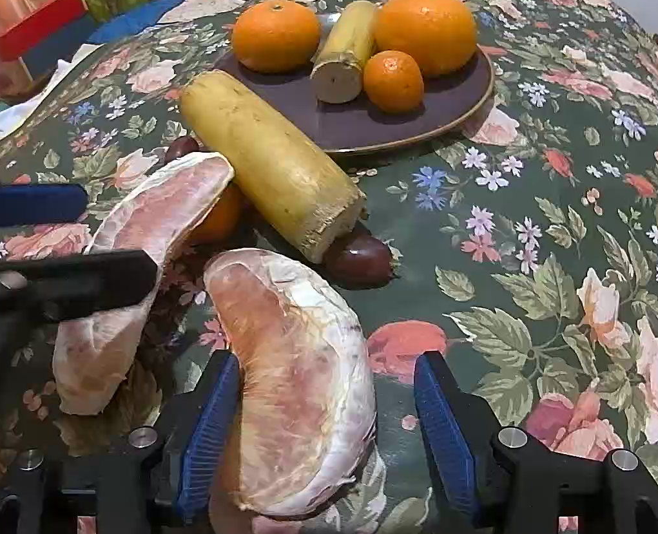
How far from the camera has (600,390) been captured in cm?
12.7

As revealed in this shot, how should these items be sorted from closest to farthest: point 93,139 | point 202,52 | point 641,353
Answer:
point 641,353 → point 93,139 → point 202,52

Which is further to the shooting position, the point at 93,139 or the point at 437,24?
the point at 93,139

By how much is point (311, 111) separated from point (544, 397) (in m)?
0.20

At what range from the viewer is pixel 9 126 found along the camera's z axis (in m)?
0.56

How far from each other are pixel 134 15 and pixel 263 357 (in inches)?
44.65

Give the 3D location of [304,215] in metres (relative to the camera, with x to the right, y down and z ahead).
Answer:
(-0.009, -0.018, 0.141)

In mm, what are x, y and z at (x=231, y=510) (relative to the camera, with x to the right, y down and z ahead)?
(-29, 73, 101)

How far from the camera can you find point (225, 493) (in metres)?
0.10

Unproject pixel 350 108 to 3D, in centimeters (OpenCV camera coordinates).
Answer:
(1.3, -9.5, 22.8)

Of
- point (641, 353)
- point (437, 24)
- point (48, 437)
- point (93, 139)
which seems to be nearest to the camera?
point (48, 437)

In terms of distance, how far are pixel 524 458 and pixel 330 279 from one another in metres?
0.10

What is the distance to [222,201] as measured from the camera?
15.7 centimetres

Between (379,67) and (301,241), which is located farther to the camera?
(379,67)

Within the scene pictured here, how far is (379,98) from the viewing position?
20.6 cm

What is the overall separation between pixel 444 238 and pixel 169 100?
0.22 metres

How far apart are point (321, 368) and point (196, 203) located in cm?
7.4

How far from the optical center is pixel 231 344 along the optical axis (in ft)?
0.43

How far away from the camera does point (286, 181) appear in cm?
14.5

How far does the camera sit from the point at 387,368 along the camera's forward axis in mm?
131

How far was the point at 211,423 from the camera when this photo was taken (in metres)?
0.09

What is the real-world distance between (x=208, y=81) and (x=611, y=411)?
22.7cm

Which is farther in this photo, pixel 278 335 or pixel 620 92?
pixel 620 92
